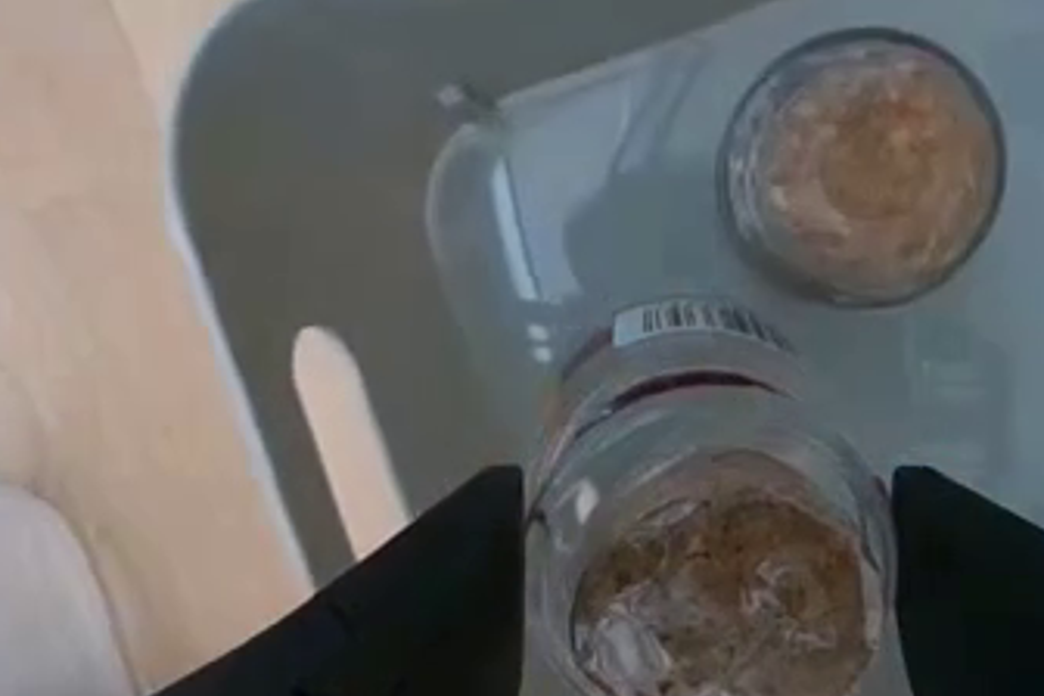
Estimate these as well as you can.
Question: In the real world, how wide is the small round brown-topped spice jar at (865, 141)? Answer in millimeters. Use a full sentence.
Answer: The real-world width of the small round brown-topped spice jar at (865, 141) is close to 38 mm.

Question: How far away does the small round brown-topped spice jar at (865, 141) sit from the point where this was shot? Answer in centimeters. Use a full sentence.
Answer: The z-distance from the camera to the small round brown-topped spice jar at (865, 141) is 13.3 cm.

